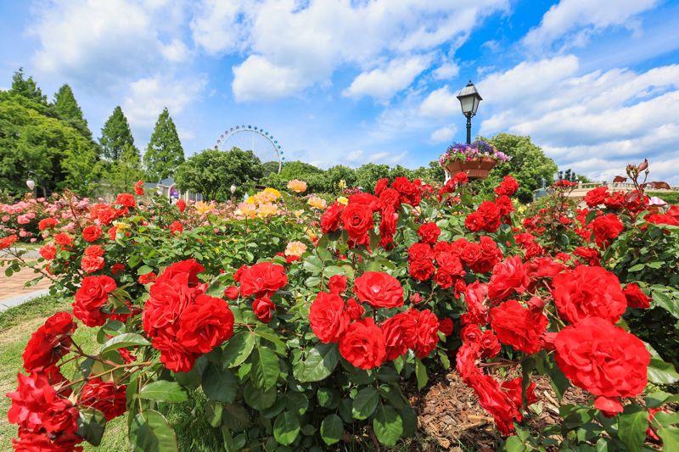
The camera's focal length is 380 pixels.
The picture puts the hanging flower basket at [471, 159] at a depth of four hundred twenty-six centimetres.
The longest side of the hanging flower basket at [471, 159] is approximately eighty centimetres.
